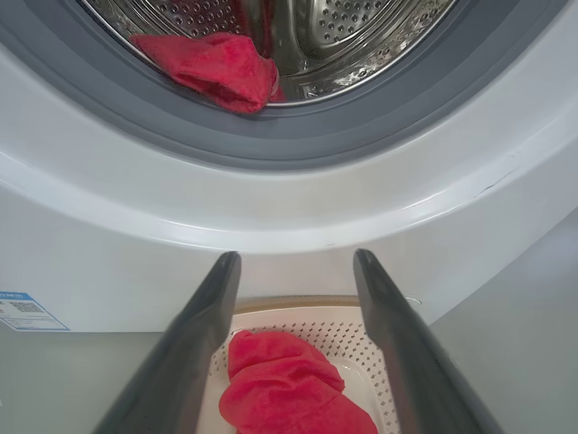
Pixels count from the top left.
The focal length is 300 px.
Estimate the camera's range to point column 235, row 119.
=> 23.9 cm
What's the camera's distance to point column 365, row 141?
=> 23.8 cm
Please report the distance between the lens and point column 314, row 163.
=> 25.1 cm
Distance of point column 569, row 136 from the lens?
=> 20.2 cm
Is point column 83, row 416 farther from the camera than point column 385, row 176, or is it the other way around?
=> point column 83, row 416
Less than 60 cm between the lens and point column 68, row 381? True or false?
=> true
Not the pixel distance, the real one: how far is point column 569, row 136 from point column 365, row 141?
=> 14.6 cm
